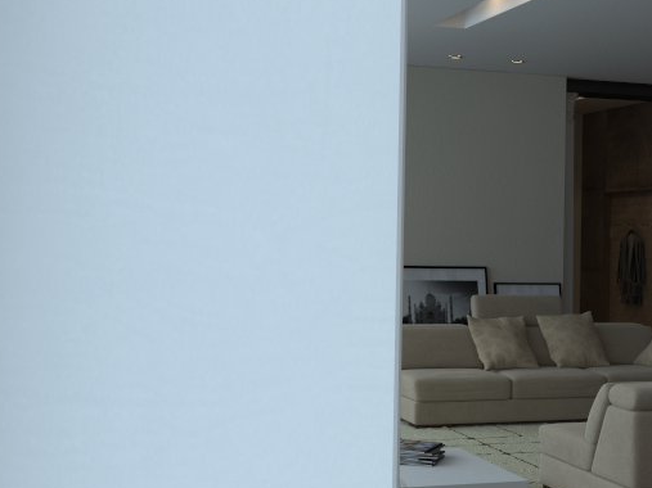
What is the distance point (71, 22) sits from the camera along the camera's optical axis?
61cm

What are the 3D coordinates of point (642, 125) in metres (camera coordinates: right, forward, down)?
(3.62, 12.90, -1.36)

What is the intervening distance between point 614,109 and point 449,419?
21.3 ft

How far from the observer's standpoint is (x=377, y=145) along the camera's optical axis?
2.14 ft

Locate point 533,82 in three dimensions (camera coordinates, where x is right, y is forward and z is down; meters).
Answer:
(1.99, 10.85, -1.55)

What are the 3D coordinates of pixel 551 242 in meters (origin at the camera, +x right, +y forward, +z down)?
(2.17, 10.92, -0.02)

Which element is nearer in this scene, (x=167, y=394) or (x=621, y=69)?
(x=167, y=394)

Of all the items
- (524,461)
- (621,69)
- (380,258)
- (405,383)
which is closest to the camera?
(380,258)

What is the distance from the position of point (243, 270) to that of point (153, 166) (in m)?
0.08

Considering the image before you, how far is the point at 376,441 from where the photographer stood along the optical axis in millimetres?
655

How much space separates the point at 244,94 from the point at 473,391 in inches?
309

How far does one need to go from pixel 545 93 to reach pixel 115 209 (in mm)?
10613

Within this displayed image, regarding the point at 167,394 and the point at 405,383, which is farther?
the point at 405,383

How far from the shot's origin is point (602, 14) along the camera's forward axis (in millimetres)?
7941

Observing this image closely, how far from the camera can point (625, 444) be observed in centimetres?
543

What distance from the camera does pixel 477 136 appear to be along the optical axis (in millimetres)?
10701

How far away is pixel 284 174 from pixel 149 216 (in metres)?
0.08

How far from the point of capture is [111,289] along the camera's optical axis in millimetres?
613

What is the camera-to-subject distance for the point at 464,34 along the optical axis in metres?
8.83

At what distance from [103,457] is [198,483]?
2.1 inches

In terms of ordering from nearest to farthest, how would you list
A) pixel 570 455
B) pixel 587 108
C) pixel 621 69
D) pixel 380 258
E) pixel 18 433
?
pixel 18 433 → pixel 380 258 → pixel 570 455 → pixel 621 69 → pixel 587 108

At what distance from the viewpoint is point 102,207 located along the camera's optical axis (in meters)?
0.61
